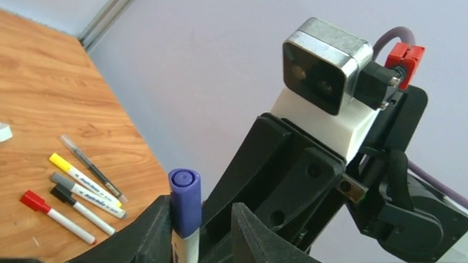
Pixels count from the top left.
Prompt: Assuming grippers parked at each side edge of the image and the closer one picks things up, will the left gripper pick up the yellow-capped pen at pixel [58, 161]?
Response: yes

Prompt: Relative to the gripper in the camera image, which side does the black cap at pixel [60, 192] leave unoccupied, right or left?
Response: right

